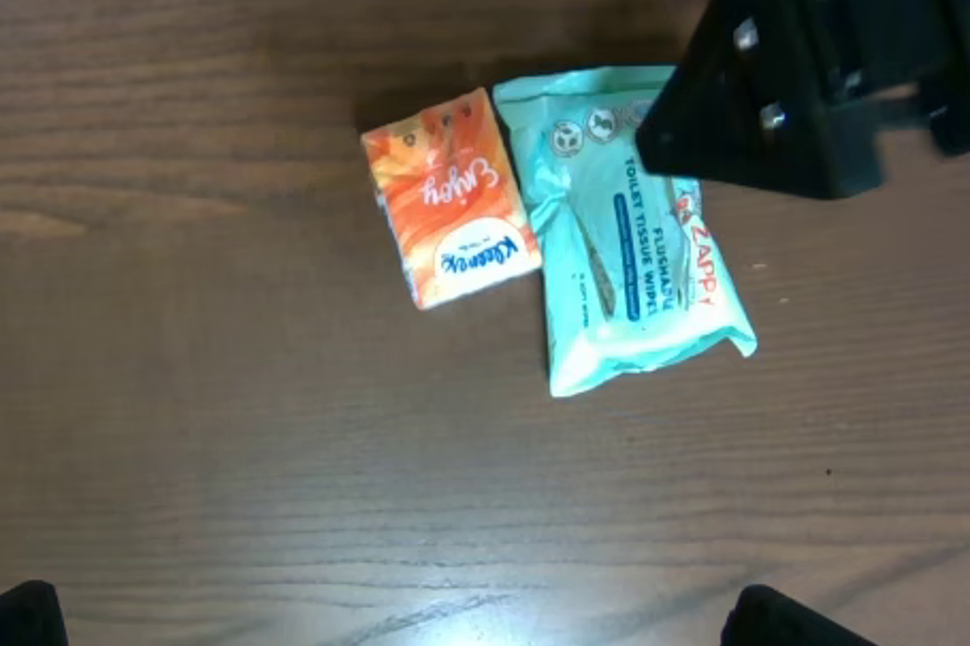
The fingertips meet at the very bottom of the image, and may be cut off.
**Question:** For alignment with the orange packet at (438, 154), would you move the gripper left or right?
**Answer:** Right, no doubt.

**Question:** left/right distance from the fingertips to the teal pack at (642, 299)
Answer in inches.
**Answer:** It comes to 3.7 inches to the right.

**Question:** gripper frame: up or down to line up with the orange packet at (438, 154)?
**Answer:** Shift up.

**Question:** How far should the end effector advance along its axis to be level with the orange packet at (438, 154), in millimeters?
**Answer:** 212 millimeters in the pointing direction.

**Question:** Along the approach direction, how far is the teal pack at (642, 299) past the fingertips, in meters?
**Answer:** About 0.174 meters, forward only.

